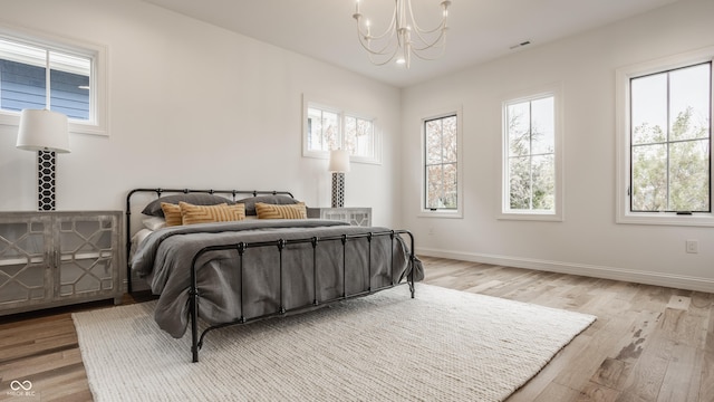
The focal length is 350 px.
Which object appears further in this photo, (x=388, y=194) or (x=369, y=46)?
(x=388, y=194)

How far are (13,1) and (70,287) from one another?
7.65 ft

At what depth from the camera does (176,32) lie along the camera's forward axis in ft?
11.9

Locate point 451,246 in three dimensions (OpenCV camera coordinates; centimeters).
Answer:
(140, 67, 528)

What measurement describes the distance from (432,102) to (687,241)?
3.53 meters

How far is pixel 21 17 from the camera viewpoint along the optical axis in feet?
9.42

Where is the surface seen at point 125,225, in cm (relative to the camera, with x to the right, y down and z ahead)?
(-216, 22, 331)

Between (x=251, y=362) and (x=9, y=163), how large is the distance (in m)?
2.67

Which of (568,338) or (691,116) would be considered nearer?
(568,338)

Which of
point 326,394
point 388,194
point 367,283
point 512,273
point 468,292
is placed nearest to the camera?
point 326,394

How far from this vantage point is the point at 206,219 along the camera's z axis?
122 inches

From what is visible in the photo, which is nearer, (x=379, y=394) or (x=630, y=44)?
(x=379, y=394)

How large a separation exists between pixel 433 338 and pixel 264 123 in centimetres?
323

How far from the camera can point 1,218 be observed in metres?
2.40

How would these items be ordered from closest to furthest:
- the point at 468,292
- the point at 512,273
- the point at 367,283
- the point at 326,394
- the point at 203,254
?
the point at 326,394, the point at 203,254, the point at 367,283, the point at 468,292, the point at 512,273

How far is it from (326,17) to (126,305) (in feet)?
10.8

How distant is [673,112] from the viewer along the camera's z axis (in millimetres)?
3592

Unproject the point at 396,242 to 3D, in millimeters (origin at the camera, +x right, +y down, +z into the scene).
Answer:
(332, 351, 2979)

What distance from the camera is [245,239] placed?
7.02ft

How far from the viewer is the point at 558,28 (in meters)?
3.96

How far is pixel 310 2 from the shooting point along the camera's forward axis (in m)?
3.46

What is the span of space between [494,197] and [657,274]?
6.16 feet

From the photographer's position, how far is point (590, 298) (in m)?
3.09
